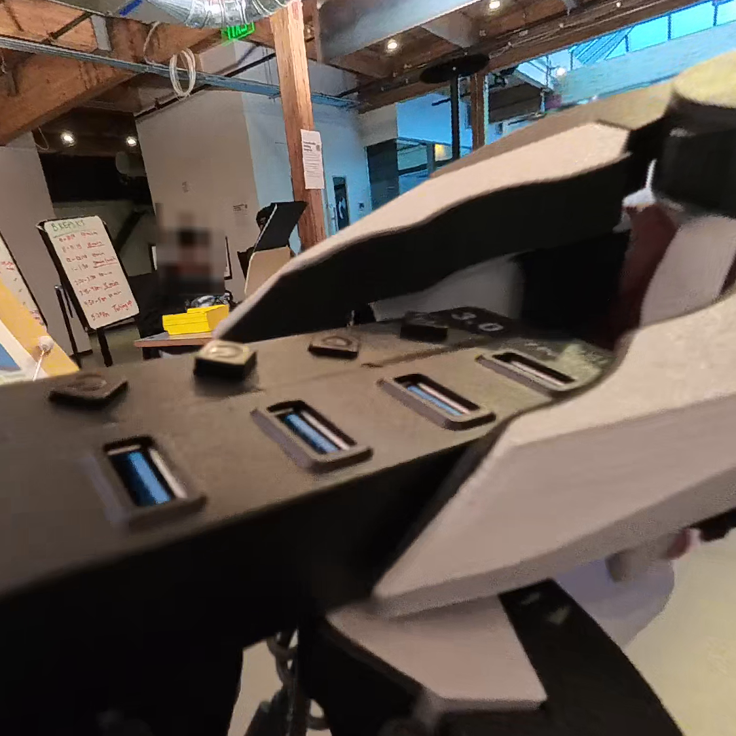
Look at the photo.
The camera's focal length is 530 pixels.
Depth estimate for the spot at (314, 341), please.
roughly 97mm

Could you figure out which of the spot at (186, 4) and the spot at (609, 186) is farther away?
the spot at (186, 4)

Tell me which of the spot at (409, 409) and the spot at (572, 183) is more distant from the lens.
the spot at (572, 183)

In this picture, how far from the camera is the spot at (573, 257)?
roughly 141mm

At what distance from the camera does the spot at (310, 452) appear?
roughly 63mm

